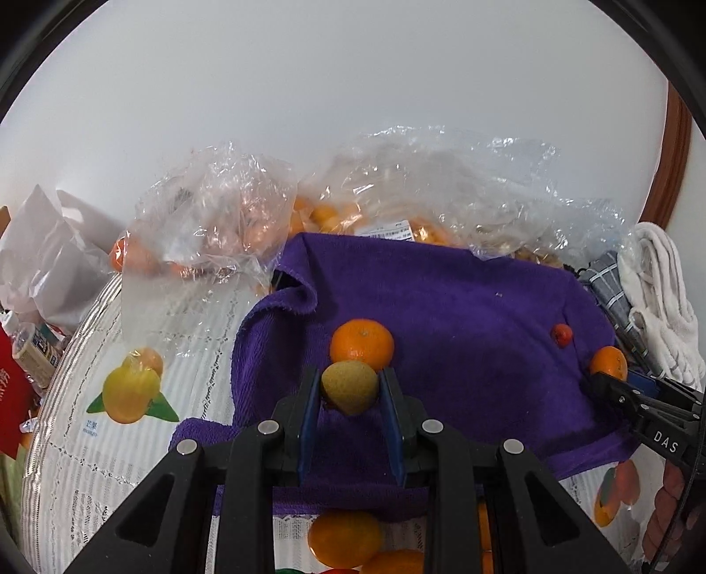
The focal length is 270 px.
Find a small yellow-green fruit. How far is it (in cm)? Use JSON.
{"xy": [349, 391], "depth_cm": 10.5}
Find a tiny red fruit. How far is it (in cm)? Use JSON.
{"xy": [563, 334], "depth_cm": 19.4}
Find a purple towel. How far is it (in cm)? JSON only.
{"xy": [463, 300], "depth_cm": 23.8}
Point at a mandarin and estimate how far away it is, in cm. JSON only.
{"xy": [362, 345], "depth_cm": 15.9}
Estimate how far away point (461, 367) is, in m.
0.183
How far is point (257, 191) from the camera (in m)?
0.227
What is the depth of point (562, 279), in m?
0.244
